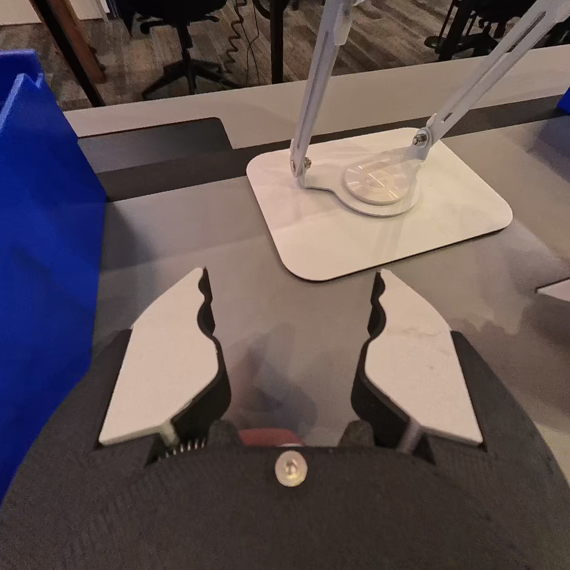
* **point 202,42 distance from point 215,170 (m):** 3.05
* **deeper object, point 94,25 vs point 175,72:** point 94,25
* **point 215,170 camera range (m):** 0.27
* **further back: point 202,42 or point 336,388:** point 202,42
